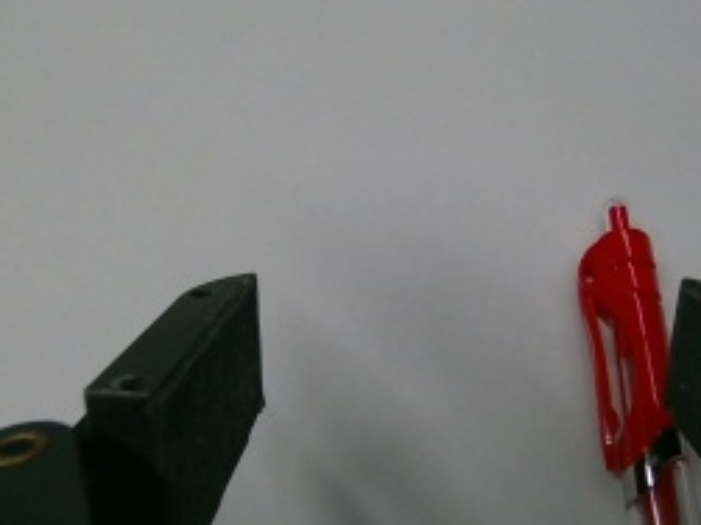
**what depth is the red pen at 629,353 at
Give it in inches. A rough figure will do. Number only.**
4

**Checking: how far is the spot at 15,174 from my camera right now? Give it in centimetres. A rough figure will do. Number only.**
18

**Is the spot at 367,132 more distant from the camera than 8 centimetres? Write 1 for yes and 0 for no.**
1

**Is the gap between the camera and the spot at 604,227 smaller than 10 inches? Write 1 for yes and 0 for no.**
1

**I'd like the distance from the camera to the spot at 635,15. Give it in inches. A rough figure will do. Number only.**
7

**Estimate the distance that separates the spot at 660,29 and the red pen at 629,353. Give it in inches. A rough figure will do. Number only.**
4

